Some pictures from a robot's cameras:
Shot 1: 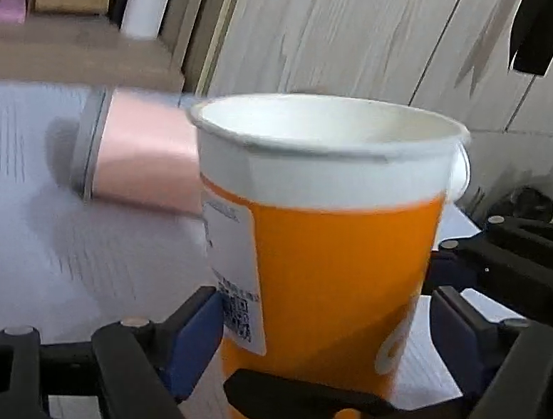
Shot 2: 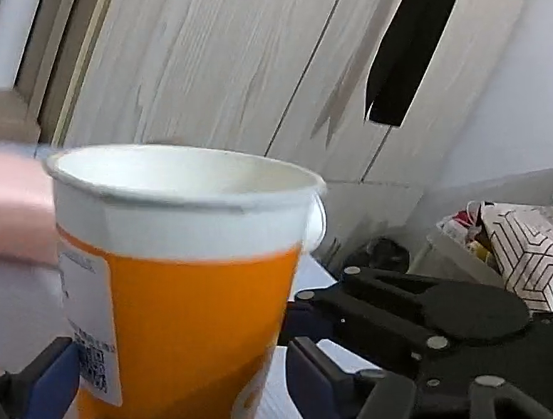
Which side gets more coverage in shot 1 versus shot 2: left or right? Left
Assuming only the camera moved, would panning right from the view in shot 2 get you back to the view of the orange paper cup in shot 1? No
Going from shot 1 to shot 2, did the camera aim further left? No
